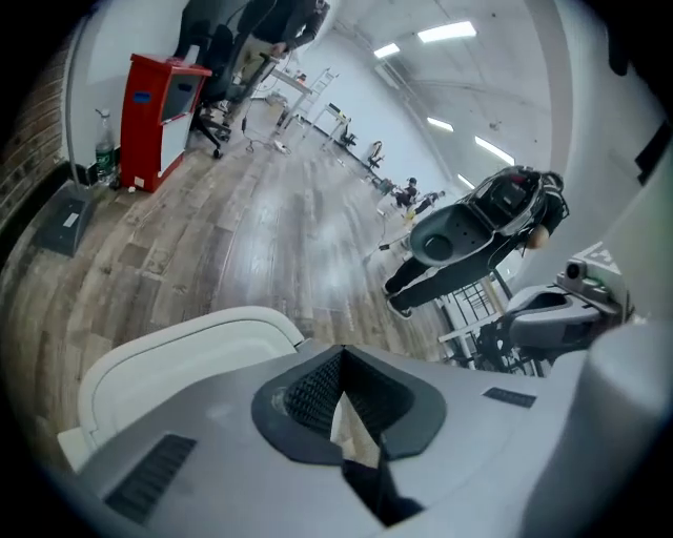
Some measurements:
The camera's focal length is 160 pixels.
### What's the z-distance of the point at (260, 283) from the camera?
About 24 in

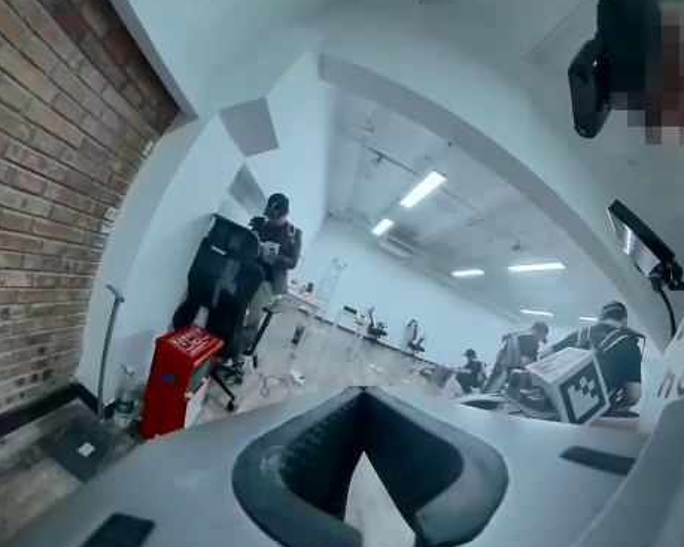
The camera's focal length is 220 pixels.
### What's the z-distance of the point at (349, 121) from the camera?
About 107 in

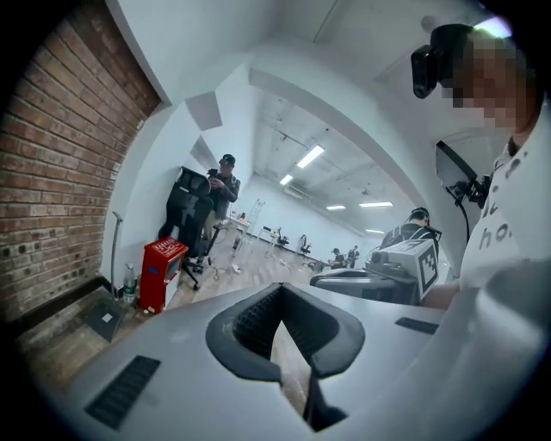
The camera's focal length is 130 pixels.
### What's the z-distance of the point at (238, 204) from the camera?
About 191 in

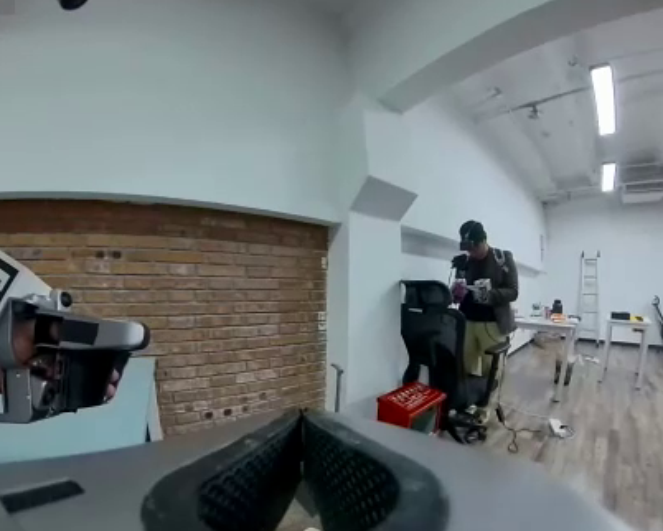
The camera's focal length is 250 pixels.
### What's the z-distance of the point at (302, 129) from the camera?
About 50 in

